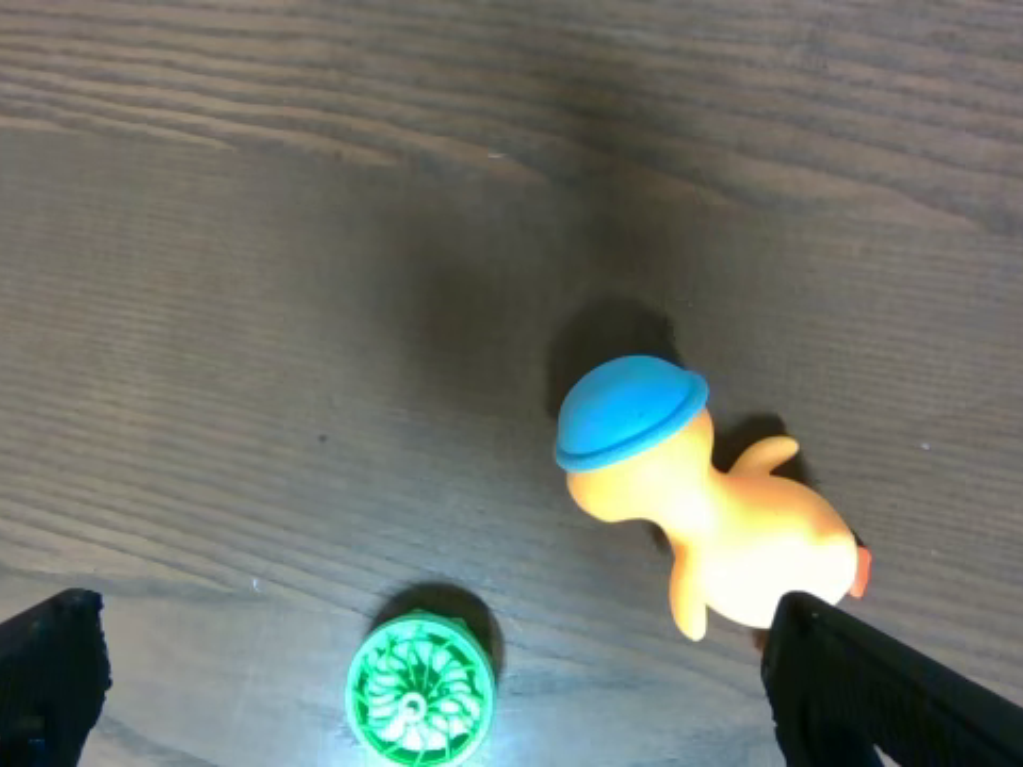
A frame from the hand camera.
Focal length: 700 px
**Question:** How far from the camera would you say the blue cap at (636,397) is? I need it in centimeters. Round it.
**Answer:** 21 centimetres

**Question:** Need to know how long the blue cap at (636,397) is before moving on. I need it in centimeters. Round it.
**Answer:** 5 centimetres

